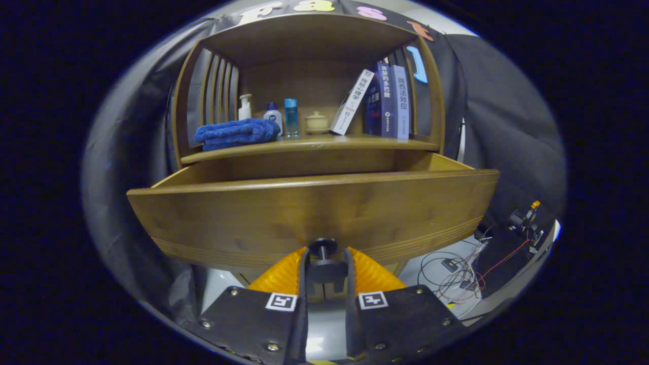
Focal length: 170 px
Who's farther from the camera here, the white pump bottle at (245, 107) or the folded blue towel at (236, 134)?
The white pump bottle
Could you estimate how far the lidded jar at (317, 123) is from the camera?
0.459 m
Could you estimate how far the spot at pixel (397, 187) is from the camera?
0.134 m
Tell me the distance from the camera to the small white bottle at (273, 116).
0.463 m
What depth would a depth sensor at the camera report for the dark round knob at (323, 250)?
0.138 m
